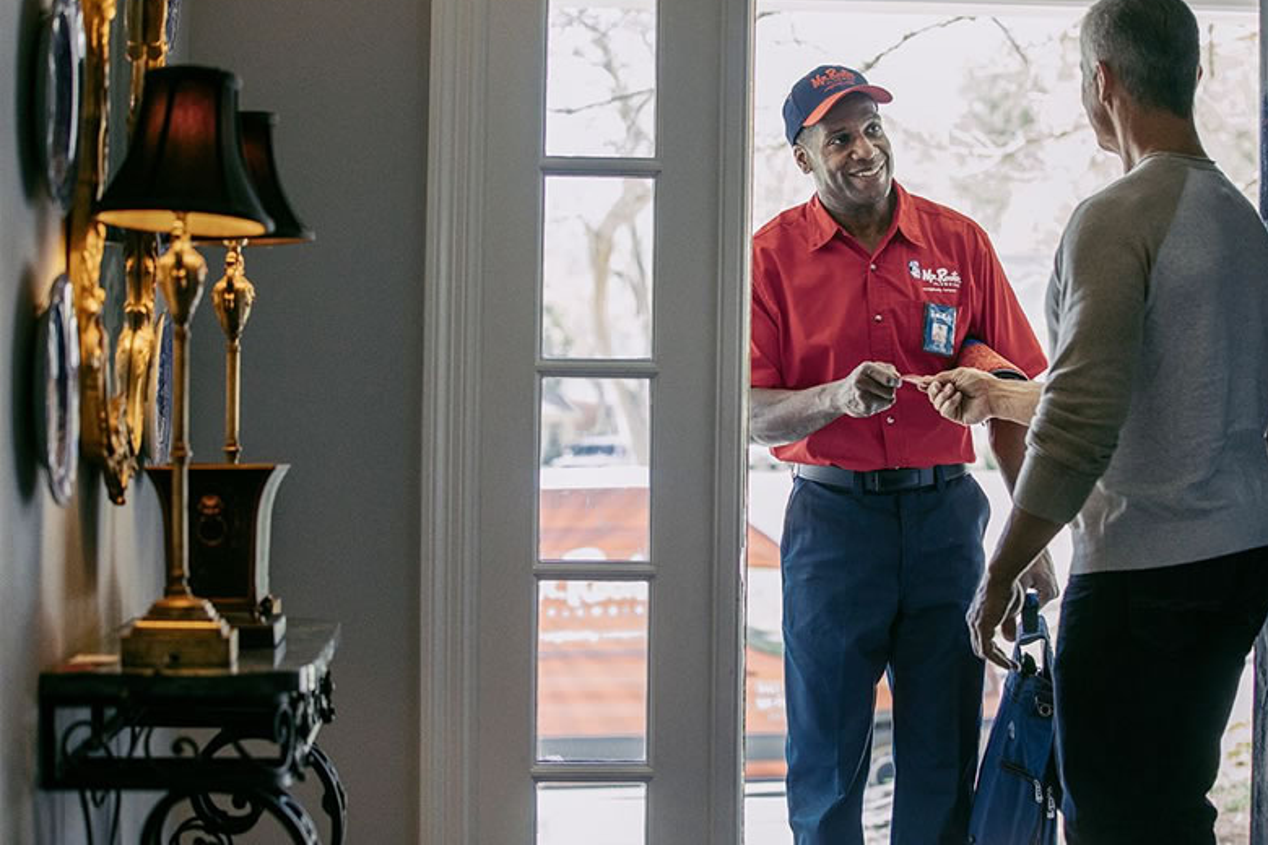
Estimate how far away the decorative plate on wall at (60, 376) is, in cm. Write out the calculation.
Endpoints: (60, 274), (59, 506)
Actual span: about 32.8 cm
Span in the image = sqrt((60 - 59)^2 + (506 - 274)^2) = 232 px
Focal length: about 1490 px
Depth = focal length * actual span / span in the image = 1490 * 32.8 / 232 = 210.7 cm
